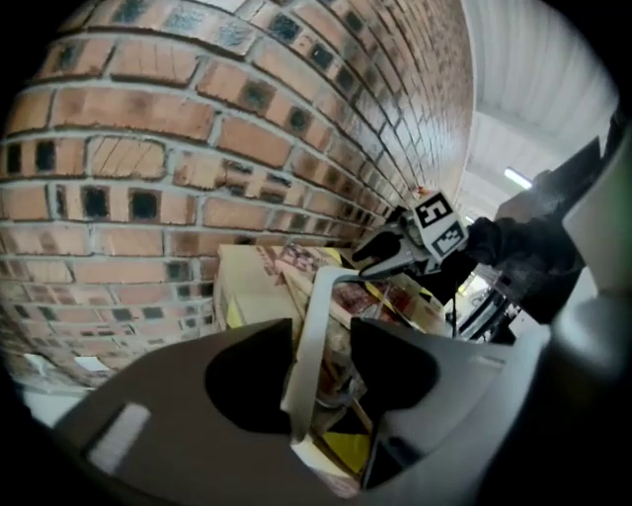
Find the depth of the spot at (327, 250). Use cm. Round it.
41 cm
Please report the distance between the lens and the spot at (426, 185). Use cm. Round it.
74 cm
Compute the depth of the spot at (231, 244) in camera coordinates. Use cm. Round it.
25 cm
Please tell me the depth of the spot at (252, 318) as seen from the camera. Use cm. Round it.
14 cm
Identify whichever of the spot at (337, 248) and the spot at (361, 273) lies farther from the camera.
the spot at (337, 248)
